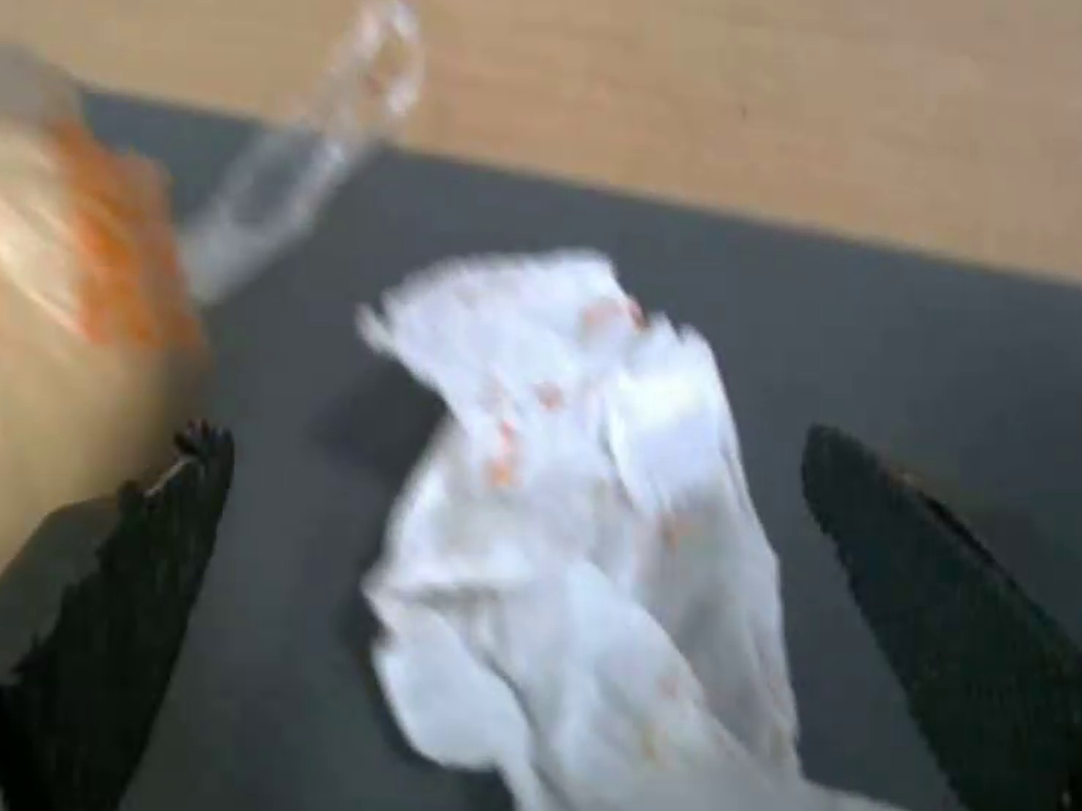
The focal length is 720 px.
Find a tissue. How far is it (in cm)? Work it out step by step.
Pixel: (573, 587)
Edges: (425, 755), (775, 561)
Size in pixels = √((775 - 425)² + (755 - 561)²) = 400 px
Physical size ≈ 6.5 cm
Depth = focal length × physical size / size in pixels = 720 × 6.5 / 400 = 11.7 cm
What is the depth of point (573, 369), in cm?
13.4
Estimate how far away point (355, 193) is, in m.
0.189
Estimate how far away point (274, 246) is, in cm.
17.5
